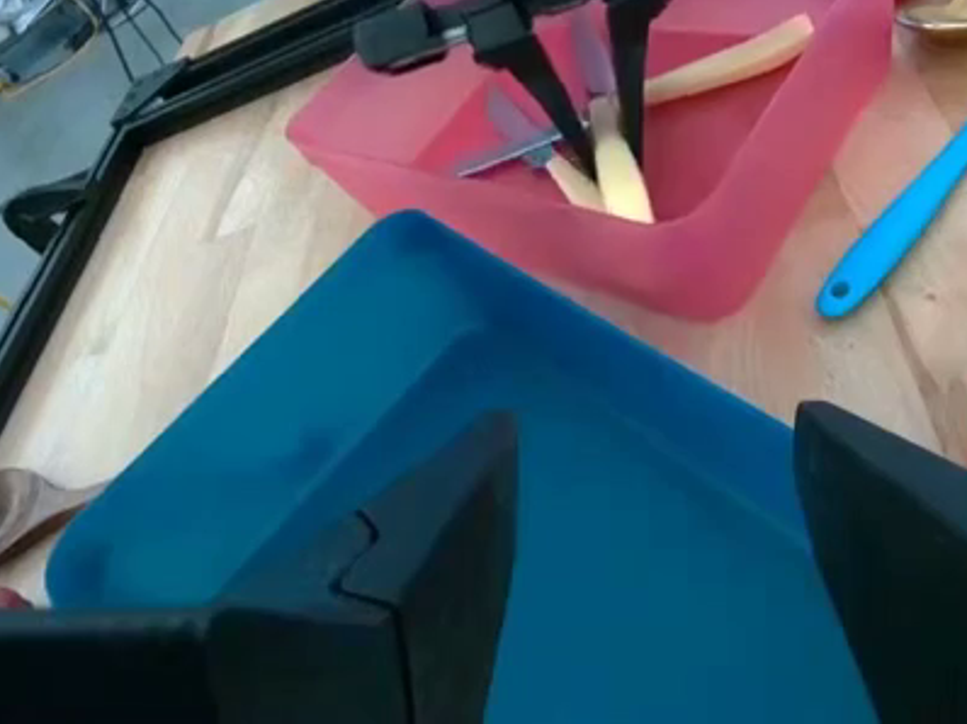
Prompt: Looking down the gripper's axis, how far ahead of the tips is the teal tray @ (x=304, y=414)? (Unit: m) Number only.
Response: 0.188

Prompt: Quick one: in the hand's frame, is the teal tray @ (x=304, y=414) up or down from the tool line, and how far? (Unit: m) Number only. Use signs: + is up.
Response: -0.100

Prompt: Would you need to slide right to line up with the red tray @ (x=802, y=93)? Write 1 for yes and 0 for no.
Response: 1

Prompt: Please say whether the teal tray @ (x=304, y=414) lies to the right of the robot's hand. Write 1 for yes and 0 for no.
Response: 0

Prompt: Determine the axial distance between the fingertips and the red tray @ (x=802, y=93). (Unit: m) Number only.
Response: 0.194

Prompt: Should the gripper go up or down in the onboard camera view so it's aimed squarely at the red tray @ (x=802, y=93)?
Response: up

